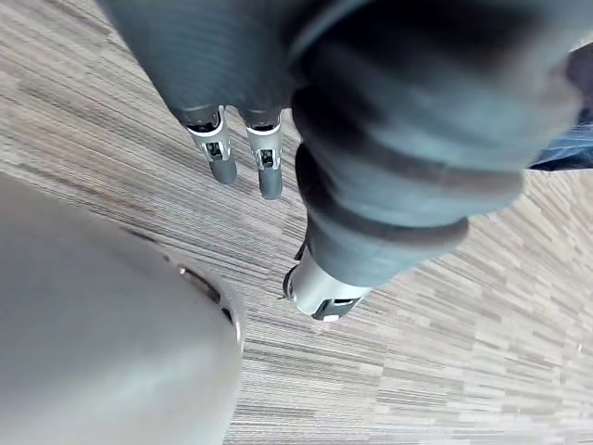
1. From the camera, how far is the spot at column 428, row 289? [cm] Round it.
Looks like 90 centimeters.
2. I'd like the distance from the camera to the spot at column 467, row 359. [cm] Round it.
Maybe 99 centimeters.
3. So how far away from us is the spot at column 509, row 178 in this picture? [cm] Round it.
Depth: 7 centimeters.
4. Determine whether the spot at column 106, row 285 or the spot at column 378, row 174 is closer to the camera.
Looks like the spot at column 378, row 174.
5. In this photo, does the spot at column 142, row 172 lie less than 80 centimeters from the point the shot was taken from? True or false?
True
